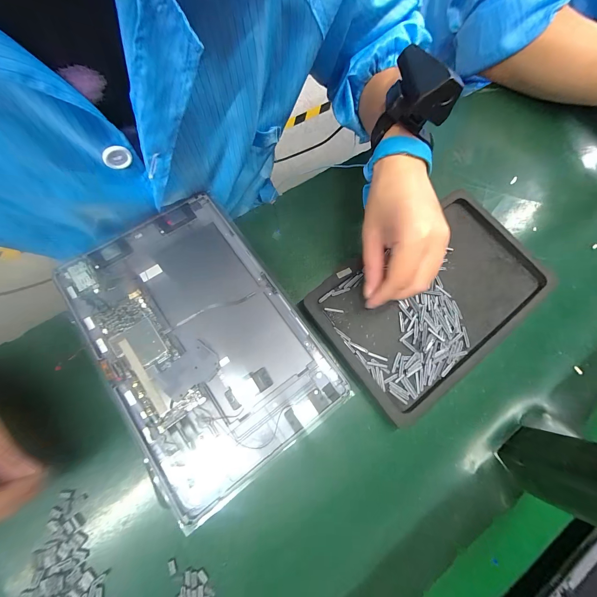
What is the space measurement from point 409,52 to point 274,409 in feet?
1.061

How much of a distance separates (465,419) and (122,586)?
0.329 metres

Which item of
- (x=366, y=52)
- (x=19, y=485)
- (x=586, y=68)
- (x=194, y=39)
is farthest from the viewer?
(x=586, y=68)

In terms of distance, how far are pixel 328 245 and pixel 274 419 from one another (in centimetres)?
19.7

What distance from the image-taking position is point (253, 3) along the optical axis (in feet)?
0.542

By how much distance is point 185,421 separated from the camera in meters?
0.223

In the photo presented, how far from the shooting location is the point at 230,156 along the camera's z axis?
25.0cm

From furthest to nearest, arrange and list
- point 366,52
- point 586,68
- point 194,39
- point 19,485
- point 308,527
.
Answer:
1. point 586,68
2. point 366,52
3. point 308,527
4. point 19,485
5. point 194,39

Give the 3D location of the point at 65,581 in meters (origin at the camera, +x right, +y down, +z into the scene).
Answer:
(-0.182, 0.221, 0.206)

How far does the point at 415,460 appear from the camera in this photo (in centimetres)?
24.8

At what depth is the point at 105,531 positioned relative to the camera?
22.0 cm

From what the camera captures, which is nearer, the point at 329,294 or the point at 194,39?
the point at 194,39

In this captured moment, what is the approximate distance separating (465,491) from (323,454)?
0.426 feet

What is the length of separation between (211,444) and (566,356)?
0.376 metres

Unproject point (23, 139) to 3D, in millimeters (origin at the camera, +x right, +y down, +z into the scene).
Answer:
(-173, -100, 167)

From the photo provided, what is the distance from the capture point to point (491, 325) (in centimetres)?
28.5

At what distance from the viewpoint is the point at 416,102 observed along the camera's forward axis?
0.684 feet

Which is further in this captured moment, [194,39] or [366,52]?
[366,52]

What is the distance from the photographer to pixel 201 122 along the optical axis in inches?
8.45

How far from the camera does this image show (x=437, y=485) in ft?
0.791

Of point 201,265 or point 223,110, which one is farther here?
point 201,265

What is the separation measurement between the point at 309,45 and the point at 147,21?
120 millimetres

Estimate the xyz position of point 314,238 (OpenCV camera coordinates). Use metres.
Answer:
(0.019, -0.071, 0.316)
